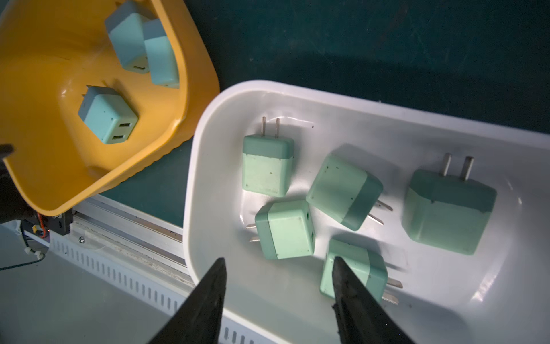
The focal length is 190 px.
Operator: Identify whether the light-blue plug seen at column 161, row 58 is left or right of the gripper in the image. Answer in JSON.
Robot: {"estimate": "left"}
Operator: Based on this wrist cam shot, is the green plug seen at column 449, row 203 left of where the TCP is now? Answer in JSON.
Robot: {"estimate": false}
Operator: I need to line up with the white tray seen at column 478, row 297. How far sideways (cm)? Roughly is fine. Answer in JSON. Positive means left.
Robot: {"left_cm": -16}
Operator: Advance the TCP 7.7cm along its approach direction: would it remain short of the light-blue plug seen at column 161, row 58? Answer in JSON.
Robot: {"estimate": true}
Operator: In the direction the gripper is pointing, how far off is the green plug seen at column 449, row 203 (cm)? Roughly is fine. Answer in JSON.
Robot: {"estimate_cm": 4}
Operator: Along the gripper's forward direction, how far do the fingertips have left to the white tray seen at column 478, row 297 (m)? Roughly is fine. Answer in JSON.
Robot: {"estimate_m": 0.03}
